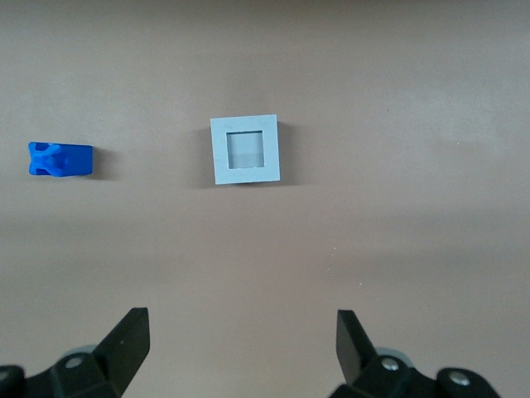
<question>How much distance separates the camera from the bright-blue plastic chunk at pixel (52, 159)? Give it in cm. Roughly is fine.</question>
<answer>44</answer>
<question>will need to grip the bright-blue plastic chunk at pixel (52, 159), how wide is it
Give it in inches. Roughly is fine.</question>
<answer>2</answer>
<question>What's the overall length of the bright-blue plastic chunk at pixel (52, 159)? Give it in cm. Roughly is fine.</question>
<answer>8</answer>
